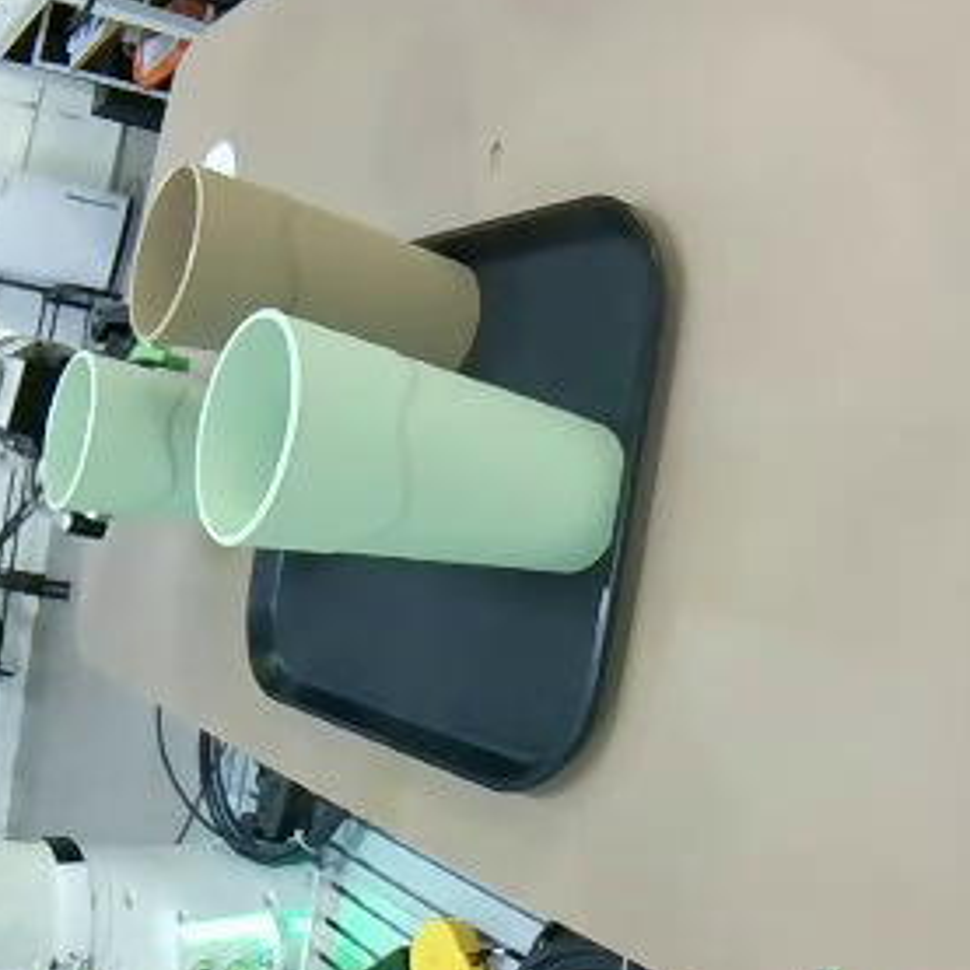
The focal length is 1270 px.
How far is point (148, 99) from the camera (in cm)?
399.2
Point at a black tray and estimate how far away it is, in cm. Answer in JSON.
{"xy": [474, 667], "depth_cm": 59.3}
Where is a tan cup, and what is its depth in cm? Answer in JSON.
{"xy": [232, 246], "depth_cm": 53.2}
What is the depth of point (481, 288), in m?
0.619
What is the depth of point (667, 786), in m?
0.479
